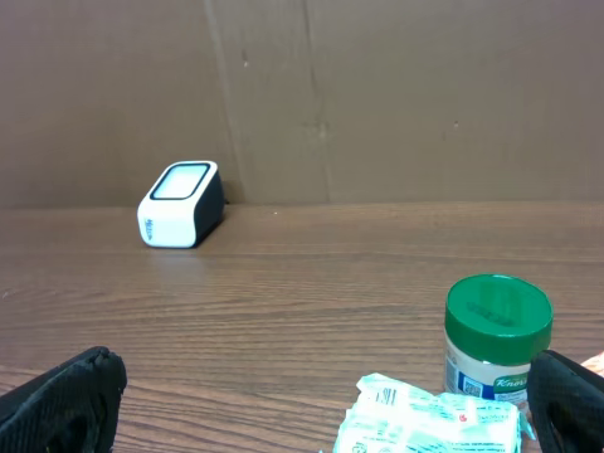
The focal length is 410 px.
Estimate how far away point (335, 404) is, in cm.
30.6
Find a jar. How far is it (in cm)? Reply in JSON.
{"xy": [497, 325], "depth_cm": 24.5}
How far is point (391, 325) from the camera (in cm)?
38.0
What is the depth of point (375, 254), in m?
0.497
